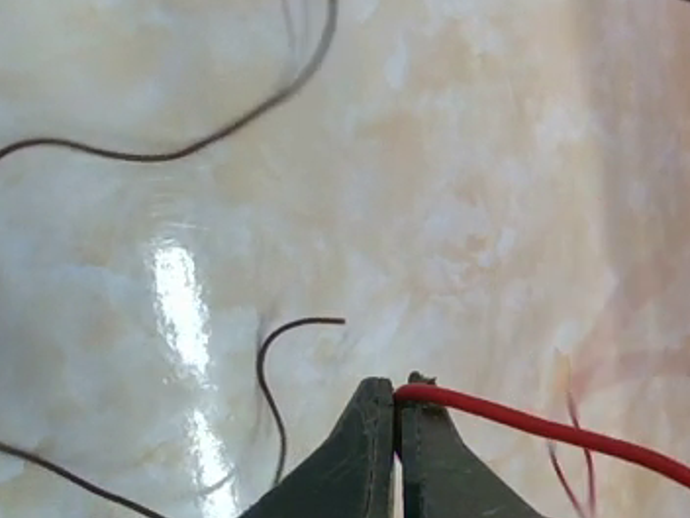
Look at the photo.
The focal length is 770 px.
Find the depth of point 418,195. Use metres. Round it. 0.28 m.
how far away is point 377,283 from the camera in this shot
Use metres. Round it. 0.27 m.
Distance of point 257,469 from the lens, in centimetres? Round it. 25 cm.
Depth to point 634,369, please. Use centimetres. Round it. 35 cm.
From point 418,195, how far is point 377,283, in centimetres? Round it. 4 cm.
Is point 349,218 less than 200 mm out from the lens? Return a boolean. False
